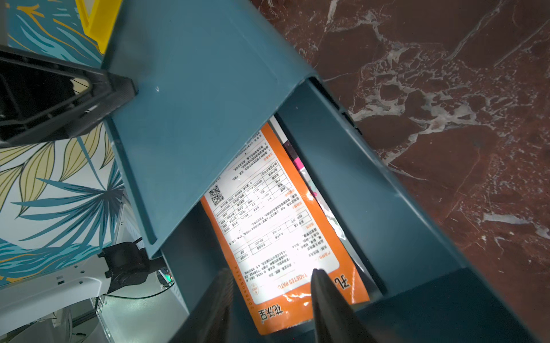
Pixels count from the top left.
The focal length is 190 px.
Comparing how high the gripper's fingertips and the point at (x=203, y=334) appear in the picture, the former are higher.
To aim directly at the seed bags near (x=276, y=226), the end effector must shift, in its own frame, down.
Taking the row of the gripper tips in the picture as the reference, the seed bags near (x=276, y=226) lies above it.
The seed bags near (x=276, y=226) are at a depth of 17 centimeters.
